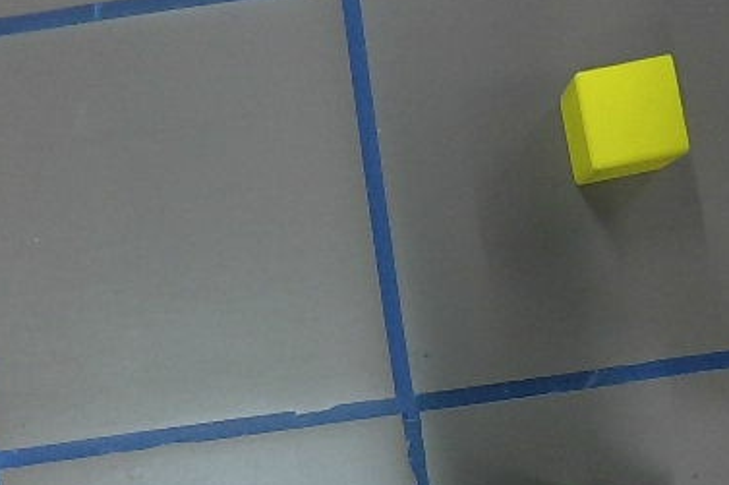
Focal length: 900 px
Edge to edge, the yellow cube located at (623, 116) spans 2.2 in.
